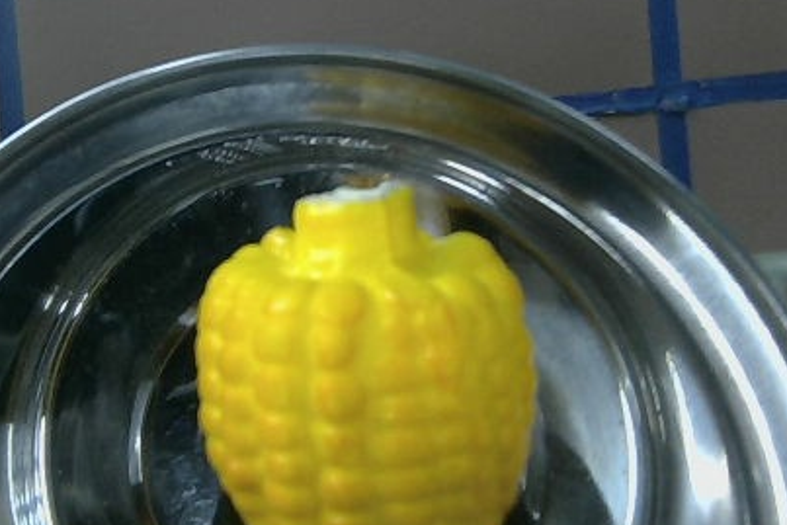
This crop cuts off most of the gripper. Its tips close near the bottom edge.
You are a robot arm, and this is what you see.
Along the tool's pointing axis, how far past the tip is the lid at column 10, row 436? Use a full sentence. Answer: Projected onto the approach axis, the distance from the fingertips to the lid at column 10, row 436 comes to 9.9 cm.
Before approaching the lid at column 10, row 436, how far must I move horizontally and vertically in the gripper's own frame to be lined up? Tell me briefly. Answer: Go 9.5 cm to the left and 2.8 cm down.
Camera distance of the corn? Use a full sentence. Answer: In this image, the depth of the corn is roughly 10.8 cm.
